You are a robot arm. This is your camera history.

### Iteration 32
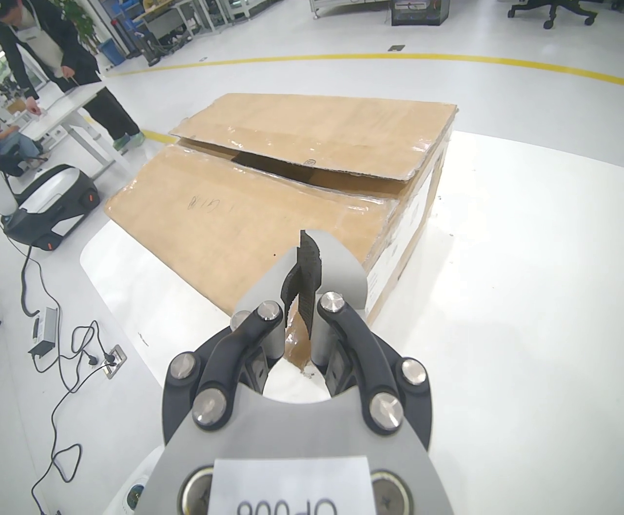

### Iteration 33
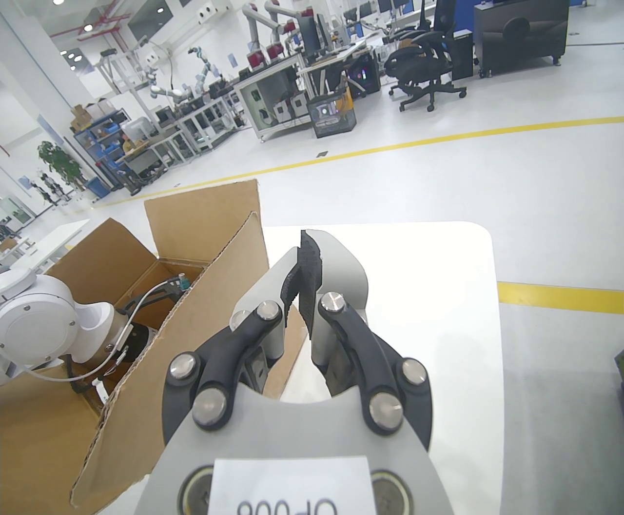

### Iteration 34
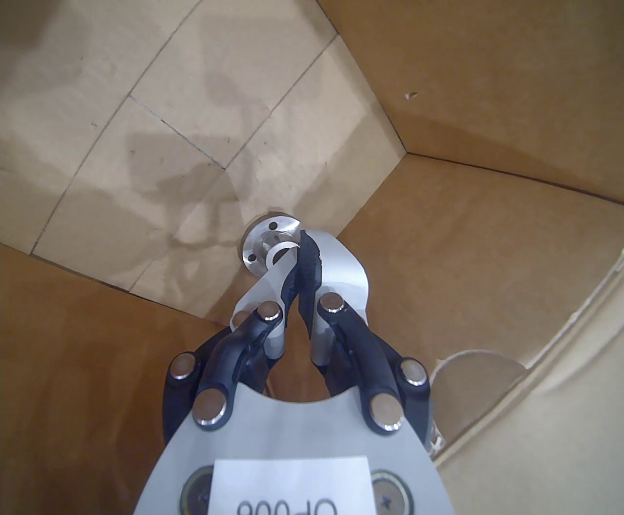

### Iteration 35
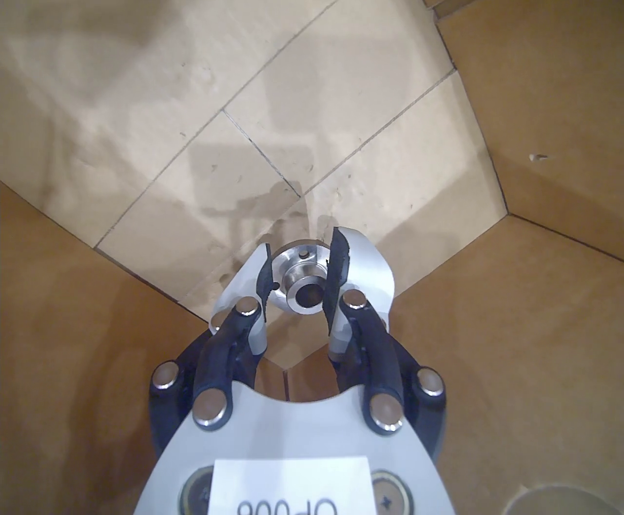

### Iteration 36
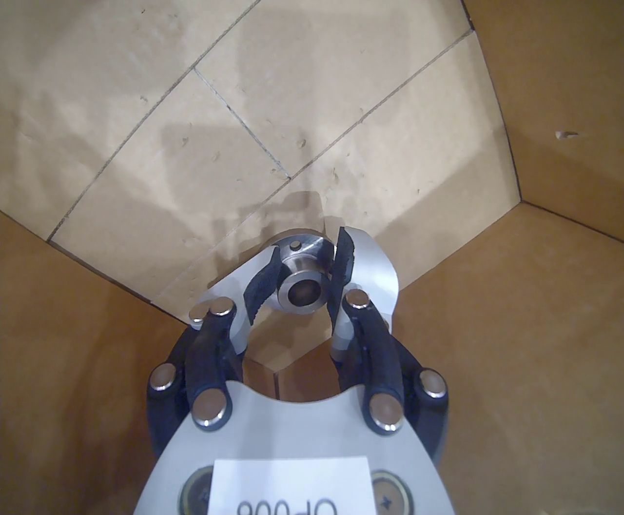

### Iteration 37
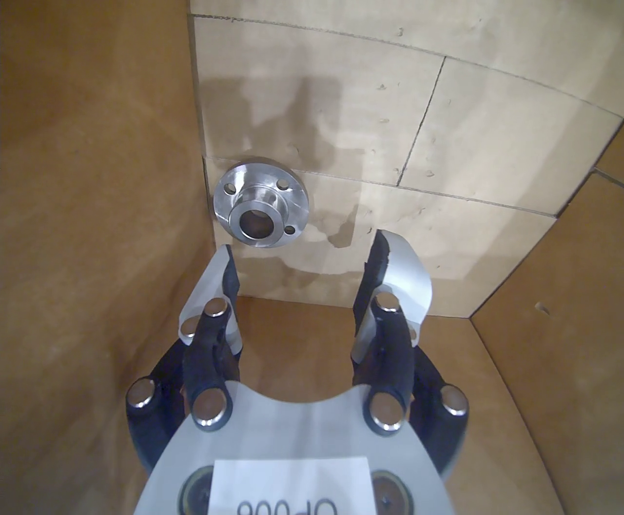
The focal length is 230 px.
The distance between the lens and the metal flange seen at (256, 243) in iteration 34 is 18.5 cm.
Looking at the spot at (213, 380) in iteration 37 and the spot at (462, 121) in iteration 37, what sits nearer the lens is the spot at (213, 380) in iteration 37.
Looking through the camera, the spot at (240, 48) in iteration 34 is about 13.0 cm away.
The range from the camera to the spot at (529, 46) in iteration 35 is 7.7 cm.
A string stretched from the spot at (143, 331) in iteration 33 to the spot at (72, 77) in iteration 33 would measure 703.7 cm.
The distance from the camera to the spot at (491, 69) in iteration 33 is 233.6 cm.
